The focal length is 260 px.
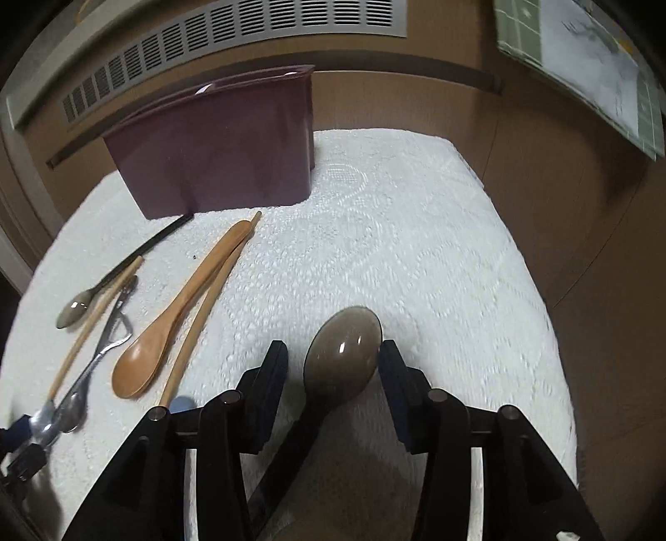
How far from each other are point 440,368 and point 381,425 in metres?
0.041

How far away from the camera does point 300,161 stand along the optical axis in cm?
17.3

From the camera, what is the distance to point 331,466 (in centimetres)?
9.1

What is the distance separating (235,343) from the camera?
12.9 centimetres

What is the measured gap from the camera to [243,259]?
6.51 inches

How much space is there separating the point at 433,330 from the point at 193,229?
7.61 inches

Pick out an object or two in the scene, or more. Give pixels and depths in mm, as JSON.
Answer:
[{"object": "black handle", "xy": [344, 358], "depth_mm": 104}]

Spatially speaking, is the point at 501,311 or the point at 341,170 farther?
the point at 341,170

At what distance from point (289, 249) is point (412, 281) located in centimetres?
8.2

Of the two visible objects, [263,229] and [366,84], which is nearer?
[263,229]

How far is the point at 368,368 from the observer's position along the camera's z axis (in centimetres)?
10.7

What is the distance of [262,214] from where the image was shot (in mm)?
194

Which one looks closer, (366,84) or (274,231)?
(274,231)

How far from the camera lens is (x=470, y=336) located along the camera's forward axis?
12.4 centimetres

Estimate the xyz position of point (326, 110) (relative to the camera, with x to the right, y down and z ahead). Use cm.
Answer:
(-0.6, -22.4, 28.0)

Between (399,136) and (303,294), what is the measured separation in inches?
10.17

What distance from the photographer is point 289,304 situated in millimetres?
142

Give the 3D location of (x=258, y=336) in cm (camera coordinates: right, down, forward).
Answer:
(-3.9, 2.9, 13.1)
